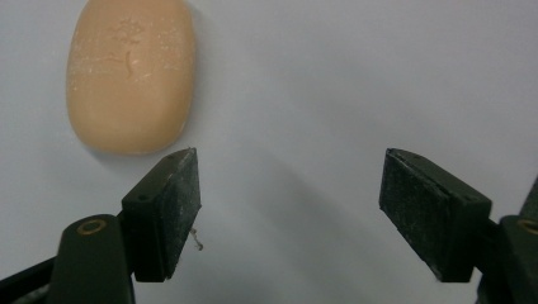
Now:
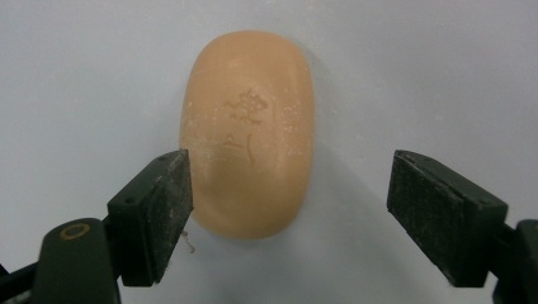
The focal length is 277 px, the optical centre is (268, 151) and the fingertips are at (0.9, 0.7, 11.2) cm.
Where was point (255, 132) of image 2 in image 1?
[133, 50]
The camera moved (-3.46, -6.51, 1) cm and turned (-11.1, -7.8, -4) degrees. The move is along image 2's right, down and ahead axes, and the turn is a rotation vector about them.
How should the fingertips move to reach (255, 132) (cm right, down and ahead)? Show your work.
In image 1: (133, 50)
Lens distortion: small
With the camera's turn undone = (133, 50) rotated by (11.1, 7.8, 4) degrees = (176, -17)
Disparity in y = -17 − 132 = -149 px
Pixels from centre = -17 − 151 = -168 px
Depth = (focal length × move down − pixels from centre × move ahead) / disparity = (277 × (-6.51) − (-168) × 1) / (-149) = (-1803.27 − (-168)) / (-149) = -1635.27 / (-149) = 11.0 cm
Right of the camera = (x − centre x) × depth / focal length = (255 − 268) × 11.0 / 277 = -0.5 cm
Down from the camera = (y − centre y) × depth / focal length = (132 − 151) × 11.0 / 277 = -0.8 cm
From the fingertips = (right, down, depth) − fingertips = (-0.5, -0.8, 11.0) − (0.9, 0.7, 11.2) = (-1.4, -1.5, -0.2) cm
If I closed now, would that point be between the fingertips? maybe
